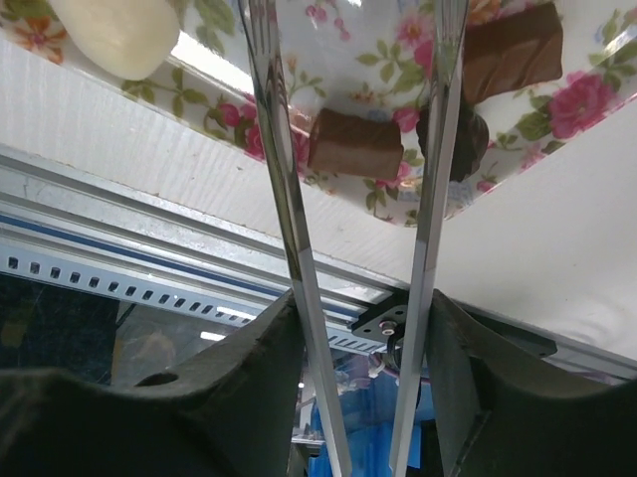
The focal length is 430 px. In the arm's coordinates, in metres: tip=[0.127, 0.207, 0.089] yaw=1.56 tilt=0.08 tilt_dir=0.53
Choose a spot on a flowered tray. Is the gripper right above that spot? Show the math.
Flowered tray: pixel (582, 105)
Spot straight below the gripper: (358, 150)
Gap right in the image ≈ 0.085 m
Gap up in the image ≈ 0.030 m
Image right, in the arm's axes = (cos(yaw), sin(yaw)) = (cos(1.56), sin(1.56)) = (0.011, 1.000)
Image up, in the arm's axes = (-sin(yaw), cos(yaw)) = (-1.000, 0.011)
Move = gap right * image right + gap up * image up = 0.085 * (0.011, 1.000) + 0.030 * (-1.000, 0.011) = (-0.029, 0.085) m
Target = tip + move = (0.127, 0.207) + (-0.029, 0.085) = (0.098, 0.292) m
Length of the move = sqrt((-0.029)^2 + 0.085^2) = 0.090 m
Lined up (within 0.02 m)? 0.090 >= 0.02, so no
